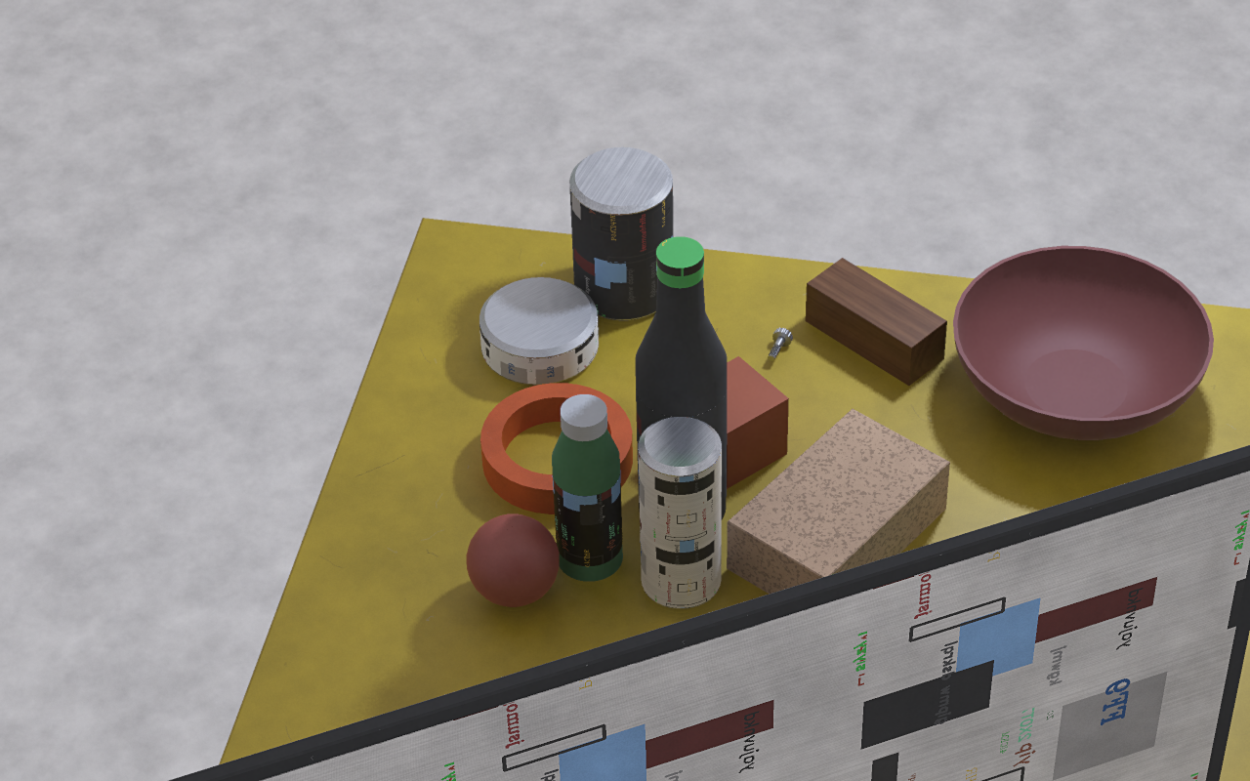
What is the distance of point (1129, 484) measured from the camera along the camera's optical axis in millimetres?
1271

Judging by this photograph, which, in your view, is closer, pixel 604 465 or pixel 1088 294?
pixel 604 465

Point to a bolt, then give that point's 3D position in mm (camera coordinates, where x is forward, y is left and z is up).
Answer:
(780, 342), at (2025, -112, 35)

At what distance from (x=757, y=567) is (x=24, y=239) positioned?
1.85 metres

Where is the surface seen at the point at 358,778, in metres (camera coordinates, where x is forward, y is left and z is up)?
(1.194, 0.113, -0.165)

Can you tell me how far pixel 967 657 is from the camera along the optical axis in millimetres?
1301

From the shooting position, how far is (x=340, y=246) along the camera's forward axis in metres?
3.45

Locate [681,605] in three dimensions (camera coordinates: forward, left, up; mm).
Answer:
(1847, -37, -142)

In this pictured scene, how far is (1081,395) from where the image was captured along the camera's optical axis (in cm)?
198.7

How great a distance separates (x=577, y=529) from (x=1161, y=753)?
1.730 ft

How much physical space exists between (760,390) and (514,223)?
62.34 inches

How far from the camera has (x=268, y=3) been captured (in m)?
3.82

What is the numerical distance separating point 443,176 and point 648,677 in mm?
2370

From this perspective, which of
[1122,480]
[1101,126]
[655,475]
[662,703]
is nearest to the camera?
[662,703]

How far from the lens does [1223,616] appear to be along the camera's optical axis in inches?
53.47

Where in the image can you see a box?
(838,507)

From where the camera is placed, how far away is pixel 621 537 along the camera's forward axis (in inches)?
73.63

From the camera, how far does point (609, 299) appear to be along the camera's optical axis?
80.35 inches
